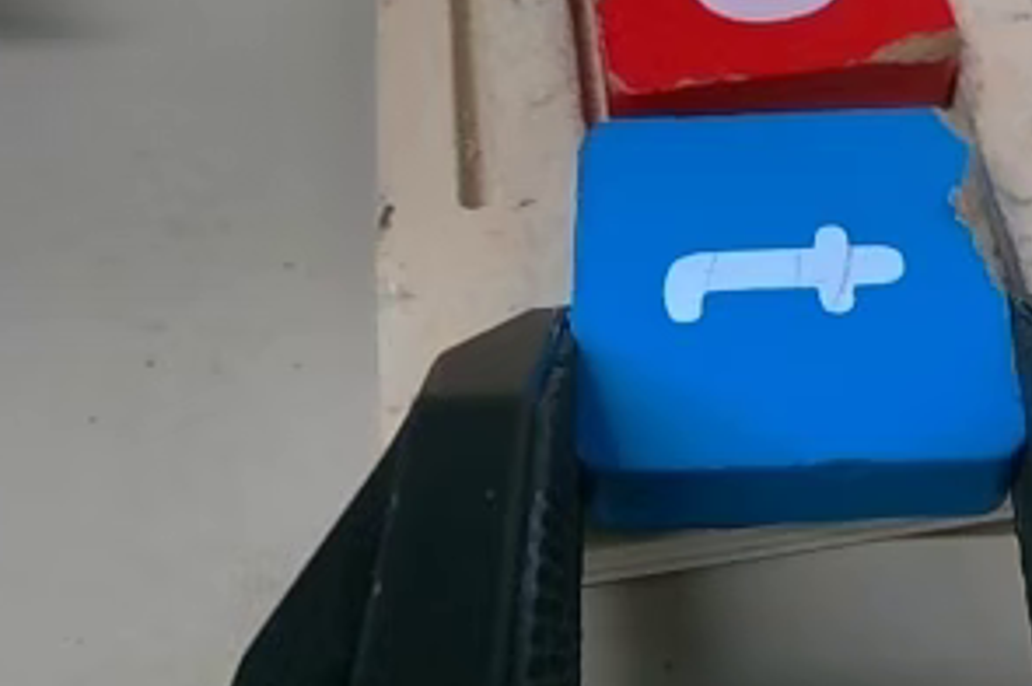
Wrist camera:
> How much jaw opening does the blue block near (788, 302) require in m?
0.030 meters
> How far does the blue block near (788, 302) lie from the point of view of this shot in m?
0.096 meters
